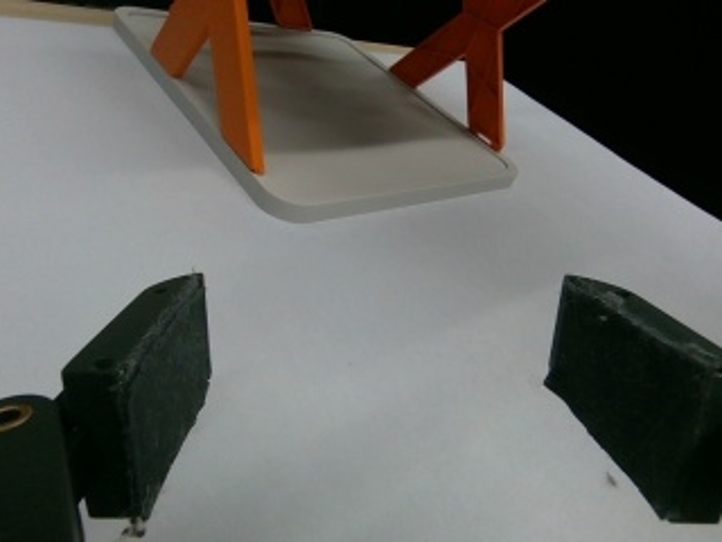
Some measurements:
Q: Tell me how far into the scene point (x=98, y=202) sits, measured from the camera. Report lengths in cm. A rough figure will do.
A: 22 cm.
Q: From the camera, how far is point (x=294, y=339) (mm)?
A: 199 mm.
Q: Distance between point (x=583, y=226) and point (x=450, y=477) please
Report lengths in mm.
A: 277 mm.
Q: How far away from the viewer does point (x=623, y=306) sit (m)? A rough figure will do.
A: 0.08 m.
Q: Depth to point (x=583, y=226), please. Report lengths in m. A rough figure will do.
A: 0.39 m.
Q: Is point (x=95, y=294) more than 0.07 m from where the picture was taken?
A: Yes.
